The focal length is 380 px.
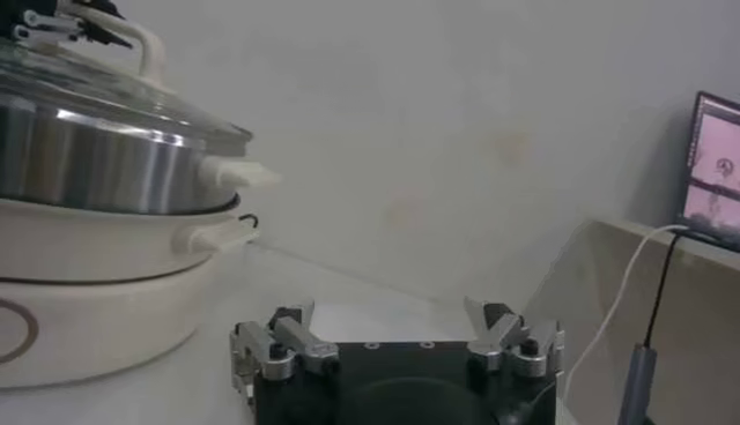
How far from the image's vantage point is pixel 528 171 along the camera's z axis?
0.708 m

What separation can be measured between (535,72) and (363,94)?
1.016ft

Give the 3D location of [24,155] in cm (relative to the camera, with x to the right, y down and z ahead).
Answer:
(-20.6, -3.6, 22.5)

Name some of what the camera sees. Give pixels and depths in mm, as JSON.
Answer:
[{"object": "laptop screen", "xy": [719, 163], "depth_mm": 659}]

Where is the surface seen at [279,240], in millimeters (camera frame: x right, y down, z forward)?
(-176, 44, 709)

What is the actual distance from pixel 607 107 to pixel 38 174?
801mm

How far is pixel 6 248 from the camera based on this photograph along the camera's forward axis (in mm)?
234

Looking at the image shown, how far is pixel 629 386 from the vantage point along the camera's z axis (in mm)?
480

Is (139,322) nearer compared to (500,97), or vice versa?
(139,322)

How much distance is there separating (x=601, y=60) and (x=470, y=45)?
0.241 meters

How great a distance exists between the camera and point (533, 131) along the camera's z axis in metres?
0.696

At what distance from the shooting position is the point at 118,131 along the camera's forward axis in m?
0.248

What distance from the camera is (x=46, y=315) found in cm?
25.5

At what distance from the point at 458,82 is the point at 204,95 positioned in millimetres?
450

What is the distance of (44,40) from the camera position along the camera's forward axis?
31.1 centimetres

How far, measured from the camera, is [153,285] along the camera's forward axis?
0.992 feet

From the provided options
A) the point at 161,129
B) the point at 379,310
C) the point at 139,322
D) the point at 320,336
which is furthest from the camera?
the point at 379,310

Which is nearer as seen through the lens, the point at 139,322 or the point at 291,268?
the point at 139,322
